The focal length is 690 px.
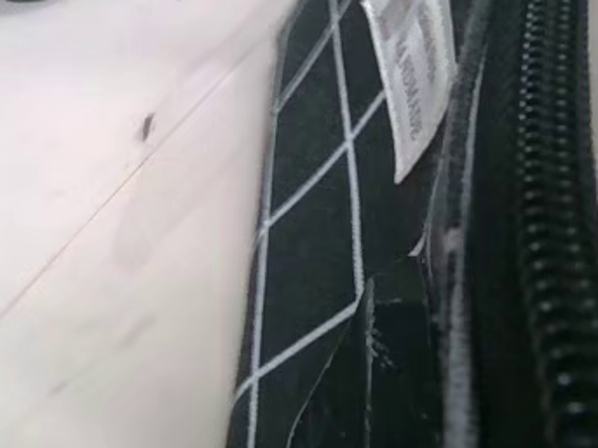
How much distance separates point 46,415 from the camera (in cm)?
20.8

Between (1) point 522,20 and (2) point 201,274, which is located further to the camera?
(2) point 201,274

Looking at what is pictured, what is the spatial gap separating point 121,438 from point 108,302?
54 mm

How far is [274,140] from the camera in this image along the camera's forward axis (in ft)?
0.773

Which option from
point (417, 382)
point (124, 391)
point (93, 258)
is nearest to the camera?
point (417, 382)

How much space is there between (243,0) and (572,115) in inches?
10.65

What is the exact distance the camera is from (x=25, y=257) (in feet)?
0.888

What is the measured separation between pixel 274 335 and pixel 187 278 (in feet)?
0.163

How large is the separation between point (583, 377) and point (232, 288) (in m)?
0.149

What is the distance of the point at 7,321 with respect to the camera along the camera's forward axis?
0.817 feet

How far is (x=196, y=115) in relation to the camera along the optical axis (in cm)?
27.6

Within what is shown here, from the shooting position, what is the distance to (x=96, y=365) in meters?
0.211

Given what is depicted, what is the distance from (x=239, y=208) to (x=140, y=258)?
0.127 ft

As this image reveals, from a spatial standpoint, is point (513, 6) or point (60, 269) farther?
point (60, 269)

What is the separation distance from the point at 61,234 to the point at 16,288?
25 mm

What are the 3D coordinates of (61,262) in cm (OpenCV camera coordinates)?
(-8.4, 1.4, 25.7)

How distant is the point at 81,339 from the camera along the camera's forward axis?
0.732ft

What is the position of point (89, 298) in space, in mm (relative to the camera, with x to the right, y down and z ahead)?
(-68, 25, 234)

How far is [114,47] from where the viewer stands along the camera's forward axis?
0.357m

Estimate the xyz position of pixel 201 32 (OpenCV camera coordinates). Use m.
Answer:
(-0.044, -0.087, 0.321)

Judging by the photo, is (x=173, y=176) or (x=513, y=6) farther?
(x=173, y=176)

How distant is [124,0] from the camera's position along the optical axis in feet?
1.290

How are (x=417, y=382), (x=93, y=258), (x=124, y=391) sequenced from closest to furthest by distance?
1. (x=417, y=382)
2. (x=124, y=391)
3. (x=93, y=258)
